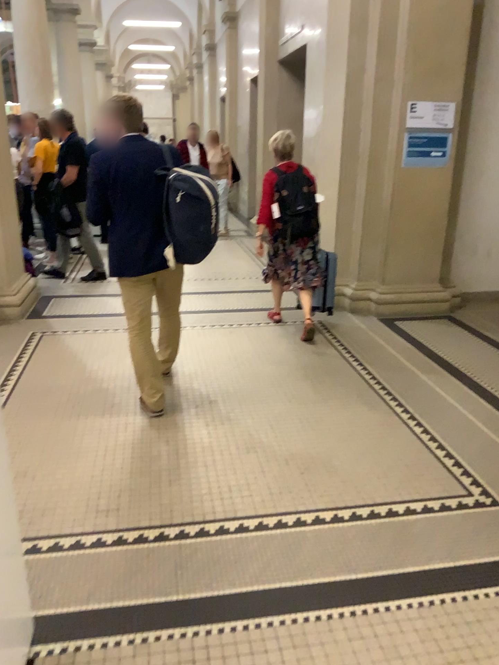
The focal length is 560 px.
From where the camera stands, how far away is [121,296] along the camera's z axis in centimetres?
307

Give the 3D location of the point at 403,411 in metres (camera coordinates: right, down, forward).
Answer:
(0.91, 0.46, 3.27)

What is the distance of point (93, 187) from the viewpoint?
2.85 m

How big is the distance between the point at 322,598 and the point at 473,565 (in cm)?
61

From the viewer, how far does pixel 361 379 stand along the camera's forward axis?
3.71m

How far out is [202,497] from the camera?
96.7 inches

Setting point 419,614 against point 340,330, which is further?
point 340,330

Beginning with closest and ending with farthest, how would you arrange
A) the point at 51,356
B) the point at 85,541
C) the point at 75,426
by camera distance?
the point at 85,541
the point at 75,426
the point at 51,356

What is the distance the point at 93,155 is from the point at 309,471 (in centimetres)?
192

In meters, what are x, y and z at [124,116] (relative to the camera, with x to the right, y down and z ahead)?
(-0.65, -1.12, 2.89)

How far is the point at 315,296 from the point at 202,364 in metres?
1.15

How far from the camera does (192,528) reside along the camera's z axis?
7.41ft

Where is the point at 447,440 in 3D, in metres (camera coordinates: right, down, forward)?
(1.05, 0.57, 2.94)

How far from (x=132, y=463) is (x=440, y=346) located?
8.89ft

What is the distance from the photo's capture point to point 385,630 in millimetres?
1795

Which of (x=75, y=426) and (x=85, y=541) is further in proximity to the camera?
(x=75, y=426)

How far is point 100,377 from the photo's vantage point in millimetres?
3683

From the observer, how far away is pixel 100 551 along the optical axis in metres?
2.12

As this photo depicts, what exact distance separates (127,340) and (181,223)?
1.43m

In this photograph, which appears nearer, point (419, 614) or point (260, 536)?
point (419, 614)

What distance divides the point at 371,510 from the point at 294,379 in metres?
1.40

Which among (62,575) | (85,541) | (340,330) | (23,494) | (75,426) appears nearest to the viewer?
(62,575)

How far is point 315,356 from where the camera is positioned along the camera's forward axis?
410cm
